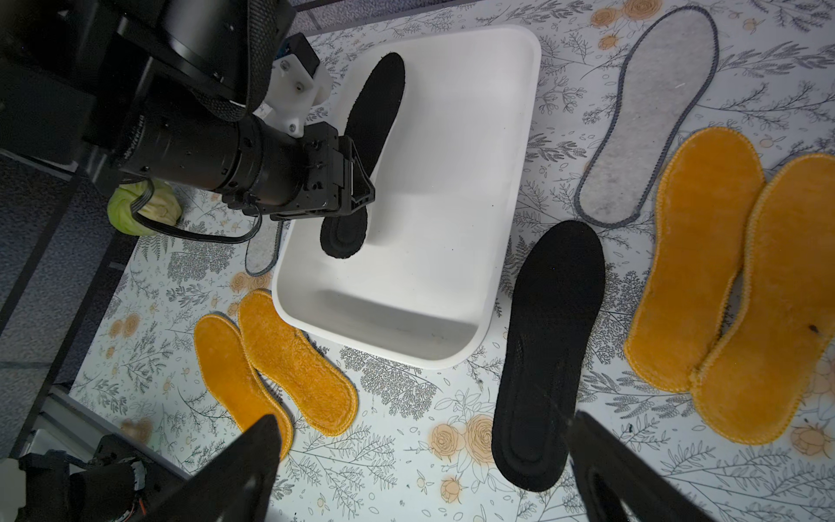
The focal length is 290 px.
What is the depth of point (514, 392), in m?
0.277
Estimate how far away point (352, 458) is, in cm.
31.6
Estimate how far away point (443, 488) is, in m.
0.280
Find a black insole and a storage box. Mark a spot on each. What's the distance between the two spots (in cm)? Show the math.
Black insole: pixel (379, 107), depth ~ 33.2 cm
Storage box: pixel (451, 254), depth ~ 34.1 cm
Difference in the image plane ~ 17.6 cm
Depth difference = 34.1 - 33.2 = 0.9 cm
Distance = sqrt(difference in the image plane**2 + depth difference**2) = sqrt(17.6**2 + 0.9**2) = 17.6 cm
